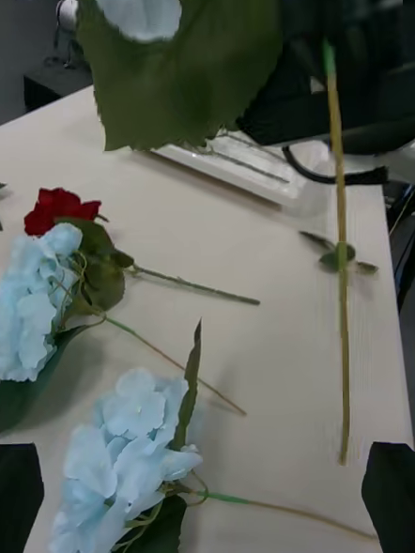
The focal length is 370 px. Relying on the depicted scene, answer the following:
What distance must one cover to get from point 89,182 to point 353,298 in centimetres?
45.3

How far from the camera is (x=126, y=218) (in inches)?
21.57

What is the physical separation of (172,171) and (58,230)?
339 millimetres

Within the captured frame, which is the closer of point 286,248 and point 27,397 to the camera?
point 27,397

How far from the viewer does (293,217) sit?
69.0 centimetres

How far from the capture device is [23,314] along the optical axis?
328 mm

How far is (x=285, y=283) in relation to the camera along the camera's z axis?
0.552 metres

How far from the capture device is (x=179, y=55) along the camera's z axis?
0.154m

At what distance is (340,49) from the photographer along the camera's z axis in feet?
0.454

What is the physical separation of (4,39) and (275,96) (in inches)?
134.59

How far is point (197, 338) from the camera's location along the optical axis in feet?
1.015

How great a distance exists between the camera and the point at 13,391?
0.329 m

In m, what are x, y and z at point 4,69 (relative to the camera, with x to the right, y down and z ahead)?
(-1.352, -1.384, 2.397)

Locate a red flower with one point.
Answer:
(61, 207)

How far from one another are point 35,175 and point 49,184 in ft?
0.098

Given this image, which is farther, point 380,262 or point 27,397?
point 380,262

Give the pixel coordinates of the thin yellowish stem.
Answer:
(342, 281)

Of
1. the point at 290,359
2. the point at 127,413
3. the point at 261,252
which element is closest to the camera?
the point at 127,413

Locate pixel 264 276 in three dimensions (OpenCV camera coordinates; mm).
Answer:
(84, 0, 547)
